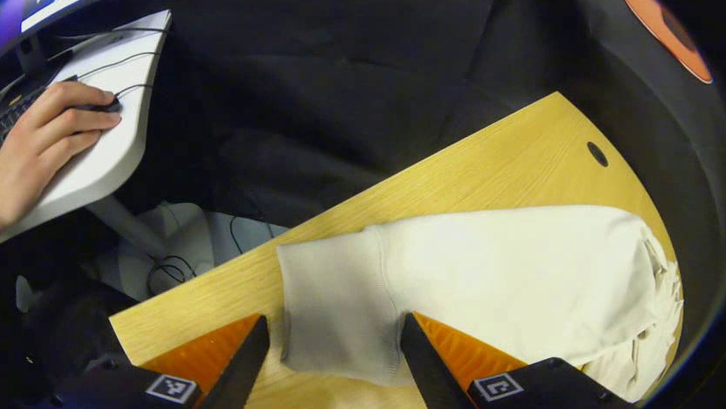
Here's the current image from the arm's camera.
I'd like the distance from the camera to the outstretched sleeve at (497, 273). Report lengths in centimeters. Roughly 17.8 cm.
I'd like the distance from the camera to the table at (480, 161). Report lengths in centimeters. Roughly 24.6 cm.
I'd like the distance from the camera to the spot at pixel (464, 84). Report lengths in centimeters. Roughly 62.5 cm.
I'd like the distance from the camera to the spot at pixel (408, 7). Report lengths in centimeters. Roughly 43.5 cm.
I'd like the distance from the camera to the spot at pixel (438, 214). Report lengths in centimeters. Roughly 19.6 cm.
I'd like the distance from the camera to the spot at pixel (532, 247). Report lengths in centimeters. Roughly 19.8 cm.
